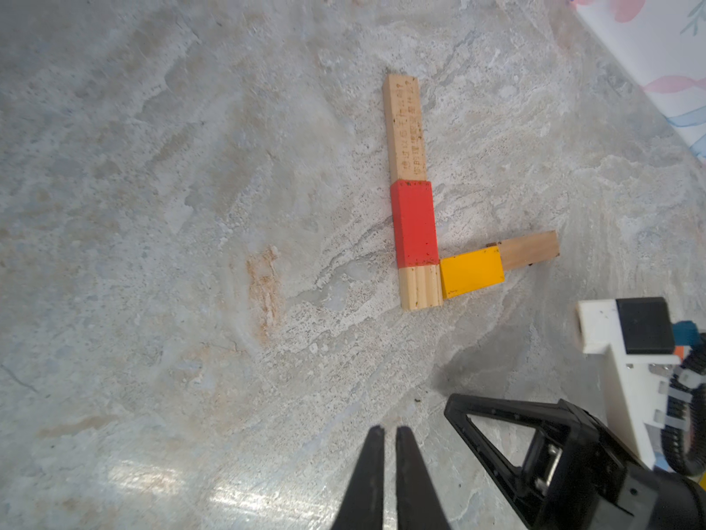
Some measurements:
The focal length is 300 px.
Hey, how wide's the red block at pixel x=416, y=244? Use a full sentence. The width of the red block at pixel x=416, y=244 is 3 cm.
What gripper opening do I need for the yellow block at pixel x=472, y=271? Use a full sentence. A gripper closing on the yellow block at pixel x=472, y=271 needs an opening of about 3 cm.
